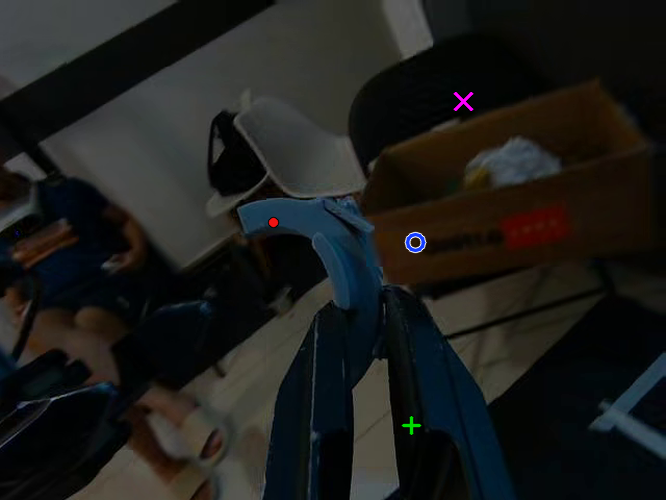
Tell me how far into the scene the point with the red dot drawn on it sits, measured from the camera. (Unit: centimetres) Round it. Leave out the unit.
12
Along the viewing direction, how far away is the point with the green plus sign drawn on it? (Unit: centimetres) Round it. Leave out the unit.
7
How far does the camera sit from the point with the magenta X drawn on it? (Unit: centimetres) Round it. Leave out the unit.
91
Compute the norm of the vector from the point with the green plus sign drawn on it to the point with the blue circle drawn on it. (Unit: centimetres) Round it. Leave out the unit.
67
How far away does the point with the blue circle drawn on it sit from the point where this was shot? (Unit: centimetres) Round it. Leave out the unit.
72
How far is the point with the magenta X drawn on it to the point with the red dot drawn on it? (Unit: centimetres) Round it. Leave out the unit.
90
